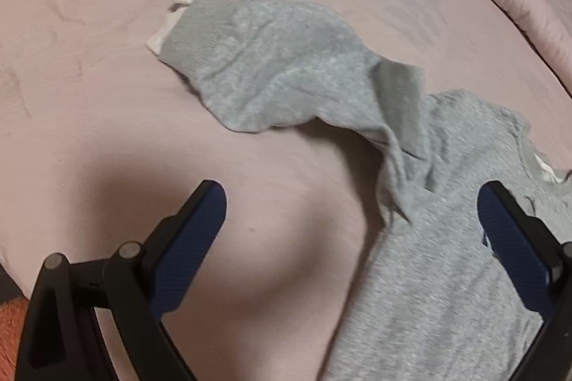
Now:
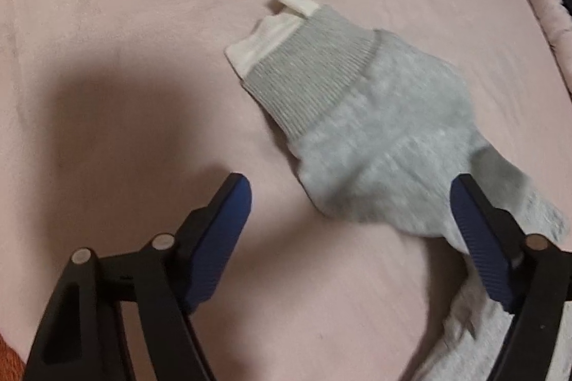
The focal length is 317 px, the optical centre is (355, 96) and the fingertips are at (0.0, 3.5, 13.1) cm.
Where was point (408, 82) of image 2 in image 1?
[263, 19]
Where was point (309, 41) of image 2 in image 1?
[191, 17]
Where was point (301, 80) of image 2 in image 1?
[189, 40]
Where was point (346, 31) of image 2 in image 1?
[217, 3]
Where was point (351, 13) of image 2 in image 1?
out of view
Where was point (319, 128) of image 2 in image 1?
[204, 64]
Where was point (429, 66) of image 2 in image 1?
[283, 6]
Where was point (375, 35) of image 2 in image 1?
[242, 0]
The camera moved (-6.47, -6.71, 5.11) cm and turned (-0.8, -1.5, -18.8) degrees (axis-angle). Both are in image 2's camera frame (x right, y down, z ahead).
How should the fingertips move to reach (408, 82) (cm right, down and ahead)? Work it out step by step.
In image 1: (263, 19)
Lens distortion: small
With the camera's turn undone = (263, 19) rotated by (0.8, 1.5, 18.8) degrees = (302, -9)
Shift in x = 302 - 408 = -106 px
Pixels from centre = 302 - 355 = -53 px
Depth = (focal length · move right - pixels from centre · move ahead) / shift = (317 · (-6.47) - (-53) · 5.11) / (-106) = (-2050.99 - (-270.83)) / (-106) = -1780.16 / (-106) = 16.8 cm
Right of the camera = (x - centre x) · depth / focal length = (408 - 355) · 16.8 / 317 = 2.8 cm
Down from the camera = (y - centre y) · depth / focal length = (82 - 96) · 16.8 / 317 = -0.7 cm
From the fingertips = (right, down, depth) - fingertips = (2.8, -0.7, 16.8) - (0.0, 3.5, 13.1) = (2.8, -4.2, 3.7) cm
Between the fingers? no
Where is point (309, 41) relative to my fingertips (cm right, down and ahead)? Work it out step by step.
In image 1: (191, 17)
Lens distortion: too large to triangulate
Depth ≈ 15.1 cm
Right of the camera = (x - centre x) · depth / focal length = (309 - 355) · 15.1 / 317 = -2.2 cm
Down from the camera = (y - centre y) · depth / focal length = (41 - 96) · 15.1 / 317 = -2.6 cm
From the fingertips = (right, down, depth) - fingertips = (-2.2, -2.6, 15.1) - (0.0, 3.5, 13.1) = (-2.2, -6.1, 2.0) cm
Between the fingers? no
